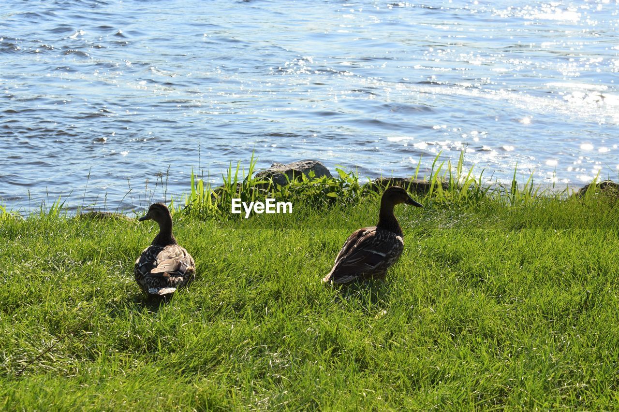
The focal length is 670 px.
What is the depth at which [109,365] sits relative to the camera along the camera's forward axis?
441 cm

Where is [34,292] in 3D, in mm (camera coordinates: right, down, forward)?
(-2133, 674, 5195)

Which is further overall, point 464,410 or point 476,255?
point 476,255

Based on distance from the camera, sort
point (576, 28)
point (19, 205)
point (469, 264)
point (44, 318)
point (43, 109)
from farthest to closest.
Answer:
point (576, 28) → point (43, 109) → point (19, 205) → point (469, 264) → point (44, 318)

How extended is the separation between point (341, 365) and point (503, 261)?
2393 mm

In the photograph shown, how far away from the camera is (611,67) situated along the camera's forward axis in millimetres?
18750

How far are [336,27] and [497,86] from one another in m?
9.01

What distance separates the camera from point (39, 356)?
4375 mm

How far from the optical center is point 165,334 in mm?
4738

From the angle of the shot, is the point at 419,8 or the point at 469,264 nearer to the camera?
the point at 469,264

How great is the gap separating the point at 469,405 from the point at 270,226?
3.61 meters

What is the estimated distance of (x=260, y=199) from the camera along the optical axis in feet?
26.1

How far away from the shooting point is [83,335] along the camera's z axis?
187 inches

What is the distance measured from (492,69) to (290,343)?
1562cm

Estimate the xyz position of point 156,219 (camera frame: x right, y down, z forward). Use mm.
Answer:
(-1401, 120, 6141)

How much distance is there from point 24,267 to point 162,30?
736 inches

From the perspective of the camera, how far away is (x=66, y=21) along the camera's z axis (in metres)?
23.3

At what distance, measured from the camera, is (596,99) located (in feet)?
52.1

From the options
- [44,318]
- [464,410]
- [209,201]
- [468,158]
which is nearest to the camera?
[464,410]

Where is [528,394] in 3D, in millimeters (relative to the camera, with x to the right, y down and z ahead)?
(1382, 1188, 4227)

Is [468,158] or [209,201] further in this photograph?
[468,158]

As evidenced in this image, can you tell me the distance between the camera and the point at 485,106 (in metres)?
15.2

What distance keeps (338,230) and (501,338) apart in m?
2.40
